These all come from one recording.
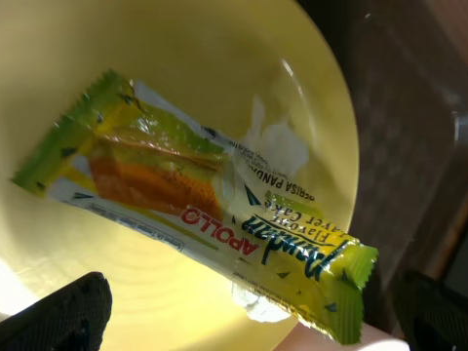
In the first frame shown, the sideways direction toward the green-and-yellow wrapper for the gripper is left.
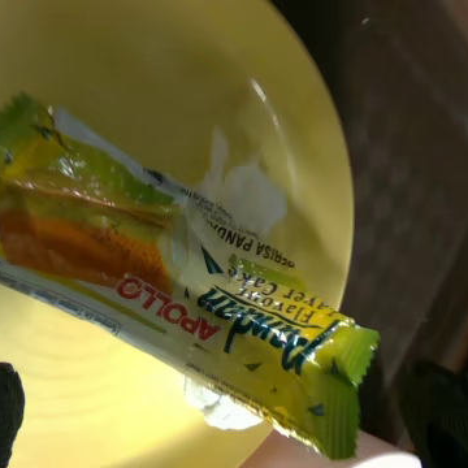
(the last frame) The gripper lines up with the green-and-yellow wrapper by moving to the left.
